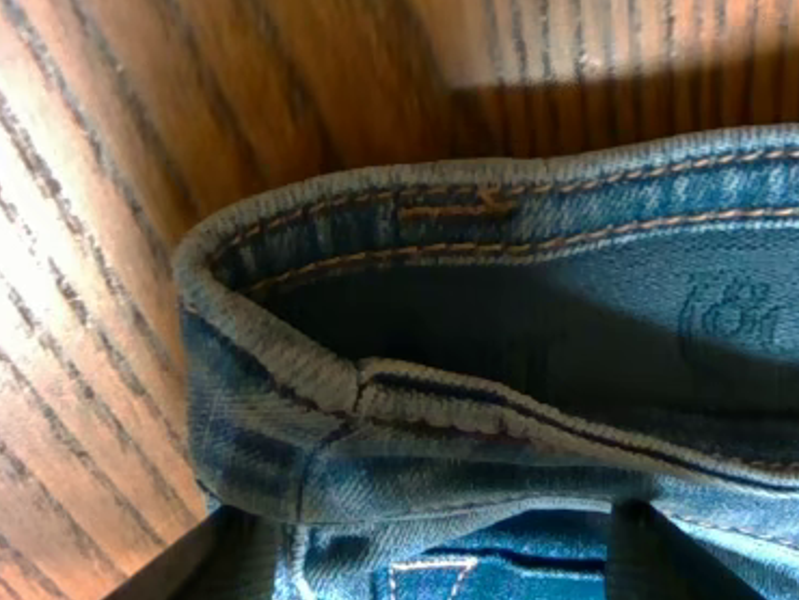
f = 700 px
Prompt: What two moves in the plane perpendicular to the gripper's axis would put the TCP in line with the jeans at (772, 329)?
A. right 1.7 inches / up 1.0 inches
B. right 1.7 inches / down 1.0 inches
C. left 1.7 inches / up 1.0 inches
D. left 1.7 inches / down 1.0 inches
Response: A.

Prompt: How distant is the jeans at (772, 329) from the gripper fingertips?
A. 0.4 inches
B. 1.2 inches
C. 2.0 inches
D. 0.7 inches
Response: C.

